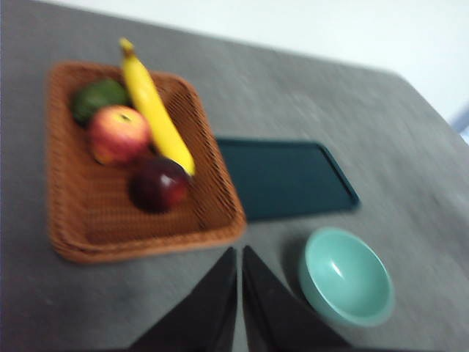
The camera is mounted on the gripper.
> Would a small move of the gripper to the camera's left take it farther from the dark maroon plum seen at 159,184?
no
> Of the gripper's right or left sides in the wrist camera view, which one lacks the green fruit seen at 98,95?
right
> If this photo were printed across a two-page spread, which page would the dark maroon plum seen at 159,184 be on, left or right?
left
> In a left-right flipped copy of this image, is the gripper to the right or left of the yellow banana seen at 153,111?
left
